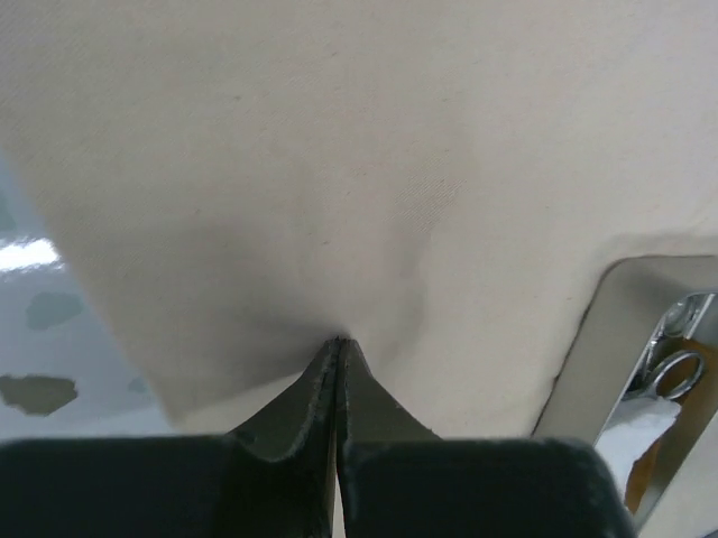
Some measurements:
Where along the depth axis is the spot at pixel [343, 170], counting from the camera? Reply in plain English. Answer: The distance between the lens and the spot at pixel [343, 170] is 123 millimetres.
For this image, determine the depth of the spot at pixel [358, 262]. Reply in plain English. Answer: The spot at pixel [358, 262] lies at roughly 138 millimetres from the camera.
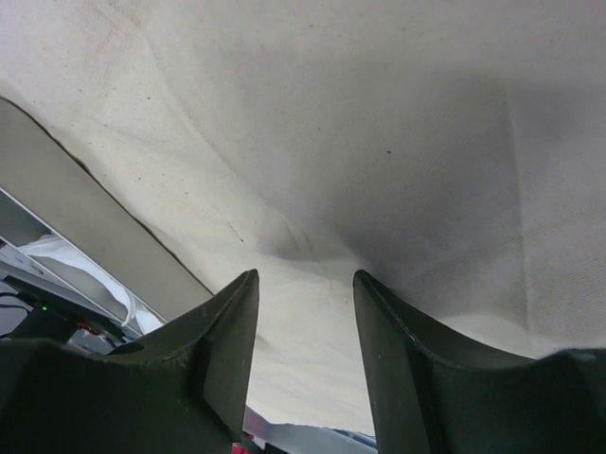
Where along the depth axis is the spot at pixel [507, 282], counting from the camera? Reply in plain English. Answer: The distance between the lens and the spot at pixel [507, 282] is 110 millimetres.
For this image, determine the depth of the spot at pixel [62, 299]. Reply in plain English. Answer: The spot at pixel [62, 299] lies at roughly 475 millimetres from the camera.
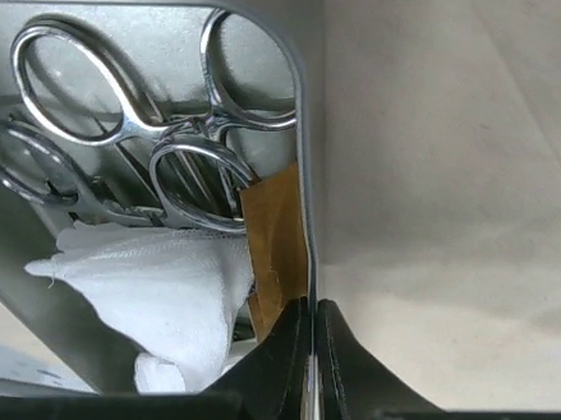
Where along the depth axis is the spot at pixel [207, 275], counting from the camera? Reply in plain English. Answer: The distance between the lens and the spot at pixel [207, 275] is 140 millimetres.
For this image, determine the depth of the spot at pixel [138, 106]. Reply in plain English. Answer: The spot at pixel [138, 106] lies at roughly 117 millimetres from the camera.
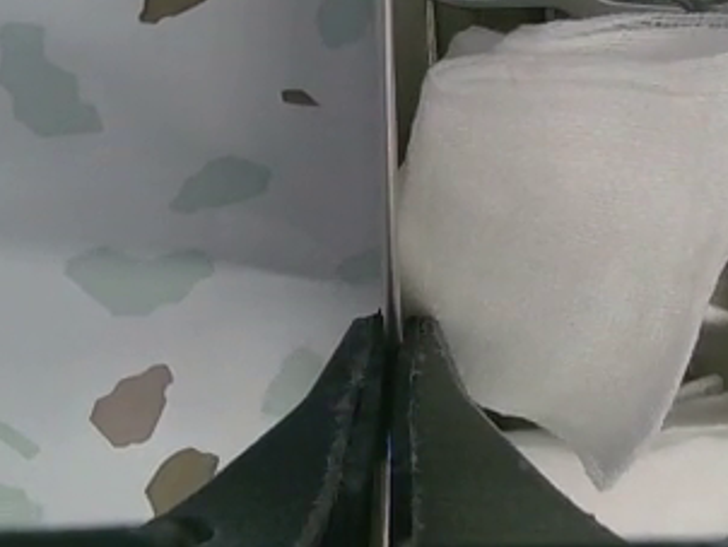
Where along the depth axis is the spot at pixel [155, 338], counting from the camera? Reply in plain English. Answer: The distance between the lens and the spot at pixel [155, 338] is 163 millimetres.
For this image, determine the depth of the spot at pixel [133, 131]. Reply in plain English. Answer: The spot at pixel [133, 131] lies at roughly 137 millimetres from the camera.
